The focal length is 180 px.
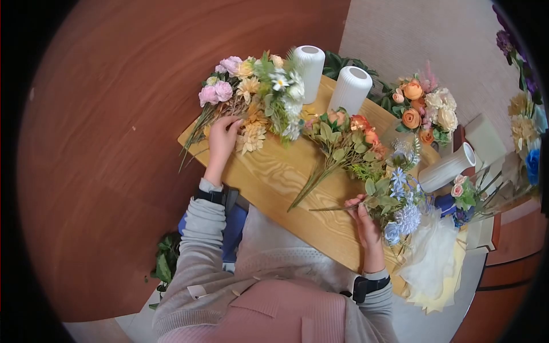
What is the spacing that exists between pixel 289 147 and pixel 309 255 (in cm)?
36.4

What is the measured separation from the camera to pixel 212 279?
9.19 inches

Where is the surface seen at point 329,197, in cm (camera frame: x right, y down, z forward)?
(12.1, 6.8, 46.6)

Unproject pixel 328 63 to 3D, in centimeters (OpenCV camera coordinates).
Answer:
(34.3, -87.5, 117.5)

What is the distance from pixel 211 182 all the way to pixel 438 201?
746mm

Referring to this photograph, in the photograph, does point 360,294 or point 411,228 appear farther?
point 360,294

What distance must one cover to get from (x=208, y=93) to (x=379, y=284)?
672 millimetres

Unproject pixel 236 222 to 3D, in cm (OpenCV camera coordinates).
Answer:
(-20.1, 20.1, 67.4)

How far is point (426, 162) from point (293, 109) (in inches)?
22.24

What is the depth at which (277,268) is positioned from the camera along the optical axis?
0.521 metres

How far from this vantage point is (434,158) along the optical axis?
0.536 metres

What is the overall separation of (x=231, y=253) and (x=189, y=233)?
0.399 m

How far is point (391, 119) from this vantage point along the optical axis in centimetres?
60.0

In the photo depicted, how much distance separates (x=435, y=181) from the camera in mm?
439

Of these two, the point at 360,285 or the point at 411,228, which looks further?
the point at 360,285

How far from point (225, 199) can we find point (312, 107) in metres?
0.433

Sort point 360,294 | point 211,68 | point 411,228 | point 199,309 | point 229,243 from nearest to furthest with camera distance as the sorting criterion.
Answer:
1. point 199,309
2. point 411,228
3. point 360,294
4. point 211,68
5. point 229,243

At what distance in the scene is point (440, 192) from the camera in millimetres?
467

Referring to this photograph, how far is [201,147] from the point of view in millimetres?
515

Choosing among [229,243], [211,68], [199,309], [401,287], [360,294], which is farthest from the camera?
[229,243]

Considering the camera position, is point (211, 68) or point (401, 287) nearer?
point (401, 287)

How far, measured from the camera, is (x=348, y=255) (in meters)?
0.409

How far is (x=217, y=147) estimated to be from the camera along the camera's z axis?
373mm
